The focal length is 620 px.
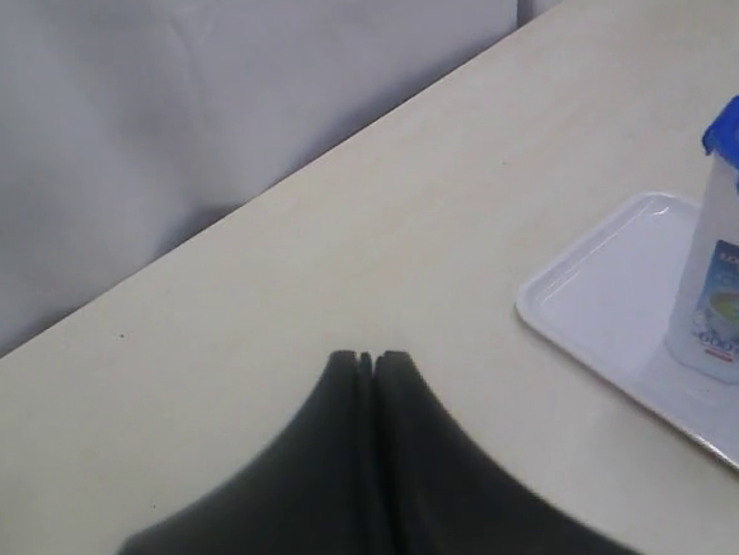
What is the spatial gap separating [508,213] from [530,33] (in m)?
0.352

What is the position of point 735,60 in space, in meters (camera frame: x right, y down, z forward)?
(0.400, -0.237, 0.676)

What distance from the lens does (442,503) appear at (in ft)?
0.221

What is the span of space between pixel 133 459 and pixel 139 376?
2.90 inches

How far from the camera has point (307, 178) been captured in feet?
2.142

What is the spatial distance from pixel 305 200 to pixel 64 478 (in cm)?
31.9

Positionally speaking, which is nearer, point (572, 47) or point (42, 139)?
point (42, 139)

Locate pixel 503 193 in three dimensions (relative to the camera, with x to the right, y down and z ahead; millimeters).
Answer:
(125, -78, 581)

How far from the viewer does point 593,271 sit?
19.52 inches

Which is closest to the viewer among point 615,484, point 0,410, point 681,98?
point 615,484

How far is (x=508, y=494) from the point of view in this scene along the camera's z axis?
7.0cm

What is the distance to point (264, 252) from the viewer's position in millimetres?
584

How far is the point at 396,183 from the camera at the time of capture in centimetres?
61.9

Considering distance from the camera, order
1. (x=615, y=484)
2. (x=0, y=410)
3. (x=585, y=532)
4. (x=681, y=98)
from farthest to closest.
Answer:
(x=681, y=98)
(x=0, y=410)
(x=615, y=484)
(x=585, y=532)

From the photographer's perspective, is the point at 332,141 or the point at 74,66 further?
the point at 332,141

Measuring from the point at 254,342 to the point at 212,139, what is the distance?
0.201 m

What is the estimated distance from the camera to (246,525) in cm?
6.1

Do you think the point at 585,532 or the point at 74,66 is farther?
the point at 74,66

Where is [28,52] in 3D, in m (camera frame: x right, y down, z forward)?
(-0.238, -0.157, 0.440)

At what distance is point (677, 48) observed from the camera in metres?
0.711

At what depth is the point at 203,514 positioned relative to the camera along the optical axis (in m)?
0.063

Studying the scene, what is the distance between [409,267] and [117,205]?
0.258 metres

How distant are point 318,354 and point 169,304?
0.156 m
